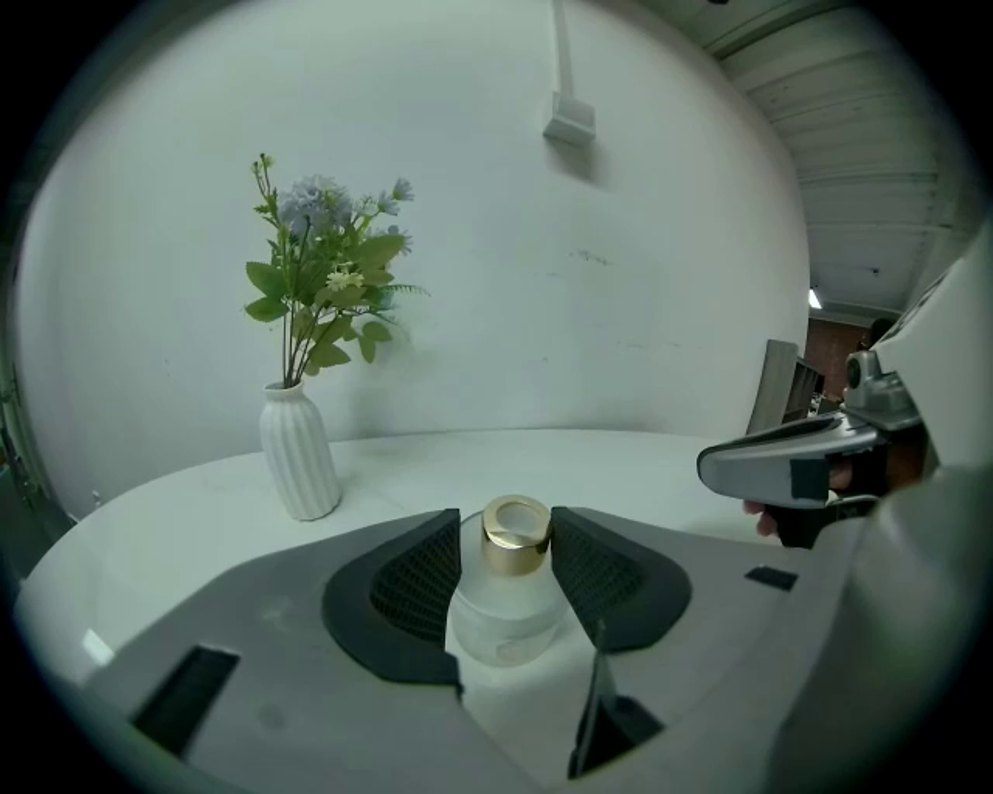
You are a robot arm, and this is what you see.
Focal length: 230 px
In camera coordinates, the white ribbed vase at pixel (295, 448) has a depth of 5.9 inches.
